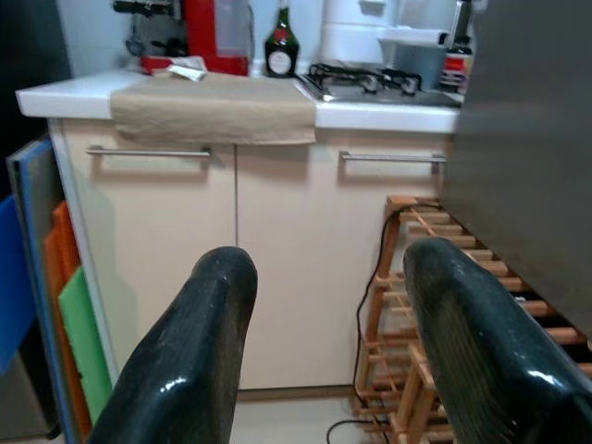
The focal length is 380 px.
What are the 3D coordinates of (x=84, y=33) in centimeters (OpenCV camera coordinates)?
(-57.3, -50.4, 100.0)

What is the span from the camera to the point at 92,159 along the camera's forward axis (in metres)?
0.638

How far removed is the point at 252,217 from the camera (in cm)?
72.7

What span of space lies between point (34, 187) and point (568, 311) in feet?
2.468

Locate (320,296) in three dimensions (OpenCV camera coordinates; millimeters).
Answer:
(48, 166, 841)

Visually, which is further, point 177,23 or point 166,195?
point 177,23

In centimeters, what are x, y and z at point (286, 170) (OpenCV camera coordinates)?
(-2.3, -9.4, 68.9)

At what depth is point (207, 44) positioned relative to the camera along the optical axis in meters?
0.878

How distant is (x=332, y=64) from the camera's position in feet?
3.027

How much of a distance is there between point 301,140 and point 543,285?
41.1 cm

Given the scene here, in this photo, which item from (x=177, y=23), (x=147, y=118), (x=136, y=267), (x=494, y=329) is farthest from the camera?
(x=177, y=23)

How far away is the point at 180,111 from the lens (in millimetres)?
602

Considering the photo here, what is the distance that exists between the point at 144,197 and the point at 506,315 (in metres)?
0.695

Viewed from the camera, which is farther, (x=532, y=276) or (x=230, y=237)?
(x=230, y=237)

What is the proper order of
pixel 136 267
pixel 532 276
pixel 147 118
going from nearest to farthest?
pixel 532 276, pixel 147 118, pixel 136 267

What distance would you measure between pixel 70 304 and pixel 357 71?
2.648 feet

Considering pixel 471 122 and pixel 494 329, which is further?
pixel 471 122

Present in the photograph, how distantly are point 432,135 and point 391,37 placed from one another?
0.314m

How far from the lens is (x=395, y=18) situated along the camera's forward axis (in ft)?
2.898

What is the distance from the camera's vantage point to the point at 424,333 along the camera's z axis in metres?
0.092

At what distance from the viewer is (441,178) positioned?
28.66 inches

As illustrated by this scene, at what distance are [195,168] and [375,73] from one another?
1.594ft

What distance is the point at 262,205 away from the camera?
717 mm
